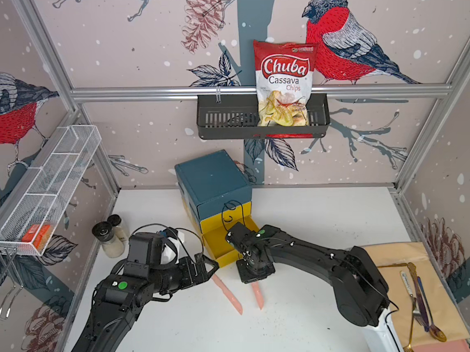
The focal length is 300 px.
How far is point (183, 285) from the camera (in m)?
0.66
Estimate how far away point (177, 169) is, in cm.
98.4
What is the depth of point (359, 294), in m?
0.54
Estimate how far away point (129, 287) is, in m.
0.52
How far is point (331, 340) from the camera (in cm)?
84.9
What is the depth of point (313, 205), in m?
1.17
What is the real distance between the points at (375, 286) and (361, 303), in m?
0.06
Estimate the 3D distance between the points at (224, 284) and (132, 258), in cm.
43.2
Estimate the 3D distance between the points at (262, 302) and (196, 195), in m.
0.38
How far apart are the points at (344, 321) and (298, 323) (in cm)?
30.8
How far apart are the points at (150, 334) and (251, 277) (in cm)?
33.2
